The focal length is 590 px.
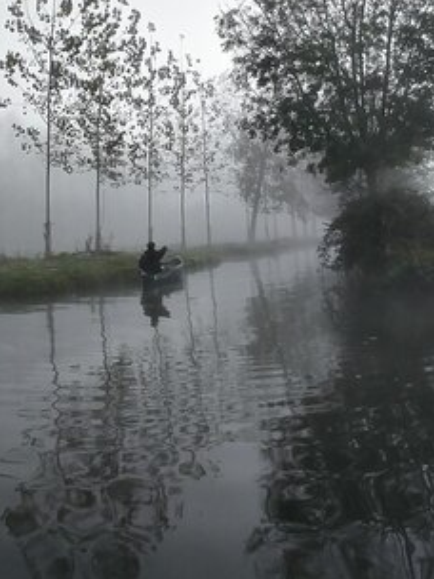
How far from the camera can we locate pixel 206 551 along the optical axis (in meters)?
3.71

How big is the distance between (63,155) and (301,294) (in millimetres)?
13091

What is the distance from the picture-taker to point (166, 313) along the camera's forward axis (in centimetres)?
1404

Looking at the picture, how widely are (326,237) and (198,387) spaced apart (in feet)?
40.1

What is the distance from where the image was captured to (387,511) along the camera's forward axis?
4.16 metres

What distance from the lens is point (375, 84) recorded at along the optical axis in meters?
17.7

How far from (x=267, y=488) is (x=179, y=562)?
3.53ft

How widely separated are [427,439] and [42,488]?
3.13 meters

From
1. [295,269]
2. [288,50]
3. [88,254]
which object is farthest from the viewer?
[295,269]

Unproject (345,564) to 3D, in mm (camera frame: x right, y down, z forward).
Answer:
(646, 1398, 3551)

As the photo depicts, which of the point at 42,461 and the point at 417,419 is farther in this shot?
the point at 417,419

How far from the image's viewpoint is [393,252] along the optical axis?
16732mm

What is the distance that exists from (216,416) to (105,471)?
1675 millimetres

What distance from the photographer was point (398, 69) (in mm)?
17614

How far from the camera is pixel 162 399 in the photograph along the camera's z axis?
674 cm

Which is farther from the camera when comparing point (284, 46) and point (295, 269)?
point (295, 269)

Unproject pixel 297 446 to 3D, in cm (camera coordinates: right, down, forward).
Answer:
(64, 124, 533)

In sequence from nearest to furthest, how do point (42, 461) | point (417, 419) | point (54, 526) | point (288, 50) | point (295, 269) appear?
point (54, 526) < point (42, 461) < point (417, 419) < point (288, 50) < point (295, 269)

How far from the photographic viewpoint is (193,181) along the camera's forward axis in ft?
131

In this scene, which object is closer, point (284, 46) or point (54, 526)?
point (54, 526)

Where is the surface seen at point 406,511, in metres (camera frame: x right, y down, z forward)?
(1.14, 1.32, 4.17)

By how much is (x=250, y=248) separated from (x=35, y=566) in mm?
46960

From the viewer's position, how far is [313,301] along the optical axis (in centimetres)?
1587
